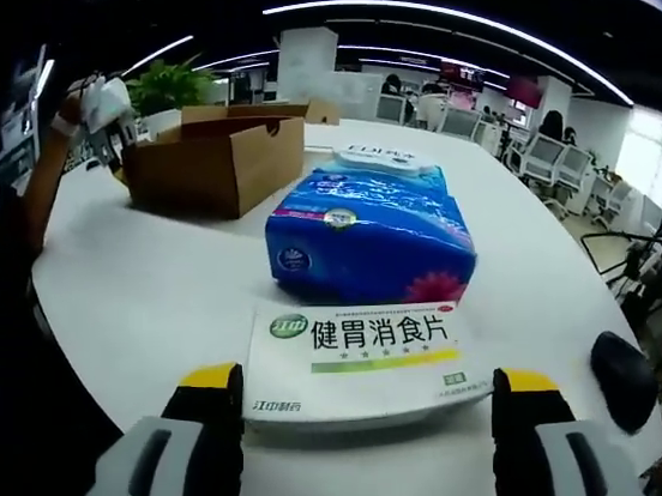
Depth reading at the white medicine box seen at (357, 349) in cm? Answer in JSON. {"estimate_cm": 10.3}
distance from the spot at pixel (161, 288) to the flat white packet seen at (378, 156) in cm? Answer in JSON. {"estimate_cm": 24.1}
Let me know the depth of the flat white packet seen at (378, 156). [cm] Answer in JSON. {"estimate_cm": 24.6}
